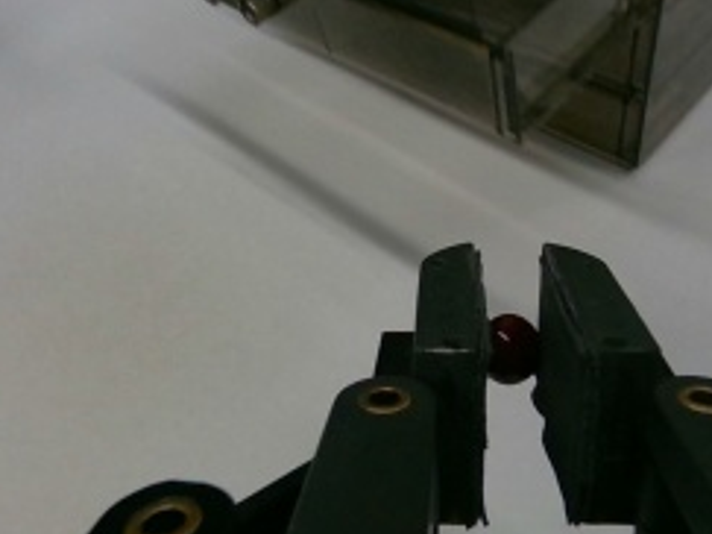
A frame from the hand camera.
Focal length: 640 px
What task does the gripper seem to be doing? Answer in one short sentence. It seems to be picking up or holding a small round item between its jaws.
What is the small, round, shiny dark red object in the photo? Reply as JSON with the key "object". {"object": "bead"}
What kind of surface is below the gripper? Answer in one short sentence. It is a plain, whitish, smooth-looking surface.
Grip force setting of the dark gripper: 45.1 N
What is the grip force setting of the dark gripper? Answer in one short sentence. The gripper's grip force setting is 45.1 N.
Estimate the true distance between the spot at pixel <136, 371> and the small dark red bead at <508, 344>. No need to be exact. 183 millimeters.
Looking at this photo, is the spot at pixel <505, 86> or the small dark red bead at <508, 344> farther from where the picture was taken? The spot at pixel <505, 86>.
